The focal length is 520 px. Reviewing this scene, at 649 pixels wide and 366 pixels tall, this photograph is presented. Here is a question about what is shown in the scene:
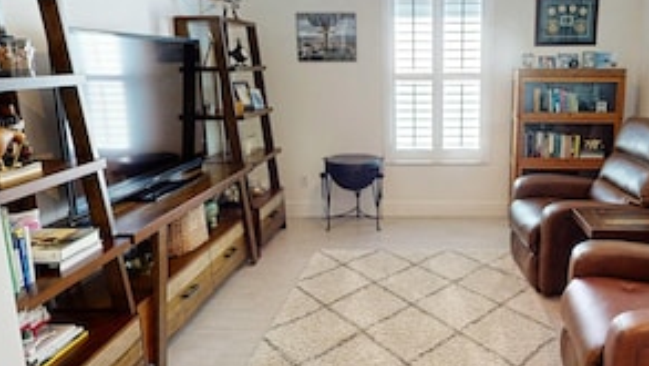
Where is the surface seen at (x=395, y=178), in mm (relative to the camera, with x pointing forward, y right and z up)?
(4772, 704, 47)

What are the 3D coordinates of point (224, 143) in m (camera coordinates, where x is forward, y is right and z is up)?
(4.22, -0.70, 0.32)

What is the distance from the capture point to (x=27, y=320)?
2.07m

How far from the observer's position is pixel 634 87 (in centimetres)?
407

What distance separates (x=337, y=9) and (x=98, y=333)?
319 cm

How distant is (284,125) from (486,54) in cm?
192

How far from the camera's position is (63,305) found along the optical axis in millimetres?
2566

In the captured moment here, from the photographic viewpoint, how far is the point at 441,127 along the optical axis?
456 cm

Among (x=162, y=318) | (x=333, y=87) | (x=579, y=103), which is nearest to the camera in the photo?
(x=162, y=318)

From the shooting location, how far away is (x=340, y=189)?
4895 mm

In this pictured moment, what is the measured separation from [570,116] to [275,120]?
2581 millimetres

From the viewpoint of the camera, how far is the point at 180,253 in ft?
10.2

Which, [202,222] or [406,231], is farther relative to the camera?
[406,231]

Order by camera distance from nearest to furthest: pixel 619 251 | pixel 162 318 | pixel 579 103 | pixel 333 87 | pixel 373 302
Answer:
1. pixel 619 251
2. pixel 162 318
3. pixel 373 302
4. pixel 579 103
5. pixel 333 87

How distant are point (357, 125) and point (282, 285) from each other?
175cm

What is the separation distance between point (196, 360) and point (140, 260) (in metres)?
0.56

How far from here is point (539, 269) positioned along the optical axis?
300 cm

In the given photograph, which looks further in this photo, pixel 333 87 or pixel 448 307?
pixel 333 87

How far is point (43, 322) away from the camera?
2.16m

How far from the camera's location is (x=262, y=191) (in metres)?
4.57

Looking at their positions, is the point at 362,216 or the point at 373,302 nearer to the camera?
the point at 373,302

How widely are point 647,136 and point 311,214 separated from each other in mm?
2997

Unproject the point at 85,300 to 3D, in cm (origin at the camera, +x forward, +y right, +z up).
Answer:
(259, -101, -51)
